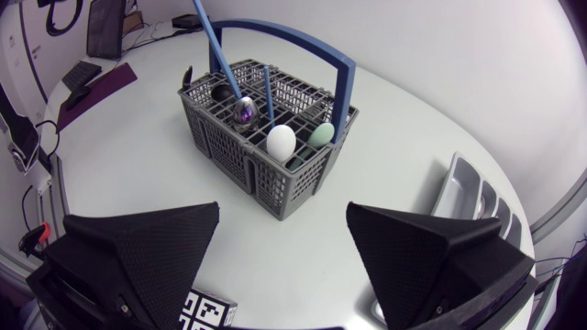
(1) I need to know which of the spot at column 276, row 32 and the spot at column 248, row 219 is farther from the camera.
Solution: the spot at column 248, row 219
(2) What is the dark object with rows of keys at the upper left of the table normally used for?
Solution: Typing on a computer
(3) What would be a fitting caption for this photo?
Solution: A robot gripper reaches toward a grey cutlery basket with a blue handle on a white table.
(4) What's the z-distance of the spot at column 386, row 143 from the camera (millimetres)? A rough figure will do.
Solution: 403 mm
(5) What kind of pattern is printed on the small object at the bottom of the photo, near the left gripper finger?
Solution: Black and white square marker pattern
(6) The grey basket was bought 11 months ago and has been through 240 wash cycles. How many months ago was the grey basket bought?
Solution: The grey basket was bought 11 months ago.
(7) Is the distance from the camera to the white spoon at column 282, row 141 smaller than the distance from the camera to the spot at column 431, row 211? Answer yes or no.
Solution: yes
